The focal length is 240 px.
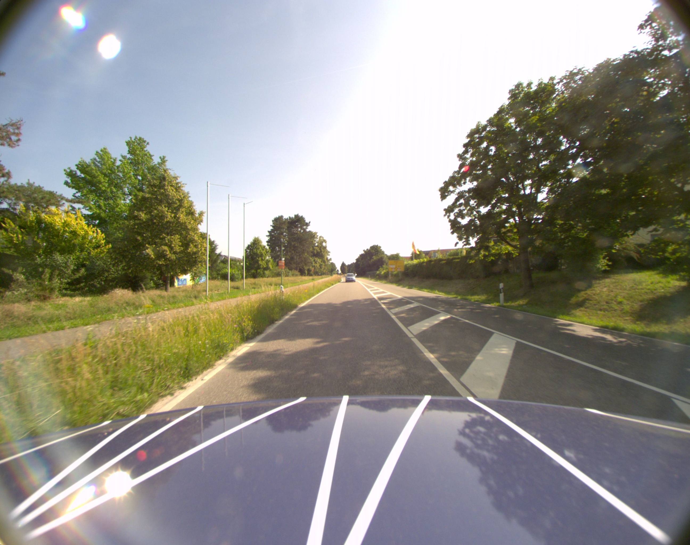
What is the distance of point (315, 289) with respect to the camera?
17853 mm

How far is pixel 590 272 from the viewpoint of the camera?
36.8ft

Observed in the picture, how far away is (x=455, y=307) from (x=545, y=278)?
267 inches

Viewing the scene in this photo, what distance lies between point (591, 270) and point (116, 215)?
3889 cm

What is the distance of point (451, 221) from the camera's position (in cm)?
1579

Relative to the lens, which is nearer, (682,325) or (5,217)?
(682,325)

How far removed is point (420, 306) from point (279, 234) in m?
72.3

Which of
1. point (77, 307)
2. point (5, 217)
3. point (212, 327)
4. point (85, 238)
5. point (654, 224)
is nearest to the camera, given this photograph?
point (212, 327)

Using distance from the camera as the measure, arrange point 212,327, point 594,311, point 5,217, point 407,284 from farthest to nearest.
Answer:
point 407,284
point 5,217
point 594,311
point 212,327

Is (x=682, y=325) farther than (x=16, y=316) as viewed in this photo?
No

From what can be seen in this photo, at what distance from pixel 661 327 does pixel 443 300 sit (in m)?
8.61

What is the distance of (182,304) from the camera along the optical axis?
12.8 meters

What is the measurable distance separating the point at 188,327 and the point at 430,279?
1060 inches

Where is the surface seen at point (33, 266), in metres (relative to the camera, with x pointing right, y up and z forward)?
(-19.23, 0.52, 14.91)

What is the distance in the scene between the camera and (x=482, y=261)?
18455 mm

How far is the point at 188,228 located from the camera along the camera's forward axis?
1612cm

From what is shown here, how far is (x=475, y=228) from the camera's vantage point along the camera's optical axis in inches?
551

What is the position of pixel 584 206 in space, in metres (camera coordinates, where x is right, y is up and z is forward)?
(7.93, 2.27, 8.05)

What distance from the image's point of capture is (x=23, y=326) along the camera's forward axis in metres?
7.01

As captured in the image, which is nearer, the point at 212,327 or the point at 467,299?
the point at 212,327

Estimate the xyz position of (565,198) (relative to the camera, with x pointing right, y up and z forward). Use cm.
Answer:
(710, 247, 784)

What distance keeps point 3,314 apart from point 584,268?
21.5m

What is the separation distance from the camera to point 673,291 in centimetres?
848
